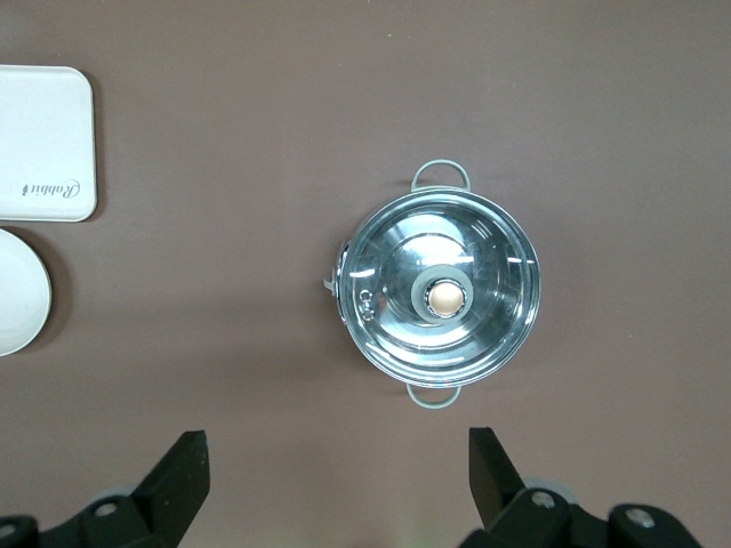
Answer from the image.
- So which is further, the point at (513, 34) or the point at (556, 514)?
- the point at (513, 34)
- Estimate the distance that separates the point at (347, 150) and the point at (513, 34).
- 28.2 centimeters
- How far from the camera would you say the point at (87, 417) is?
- 69.4 centimeters
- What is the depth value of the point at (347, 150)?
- 63.8 centimeters
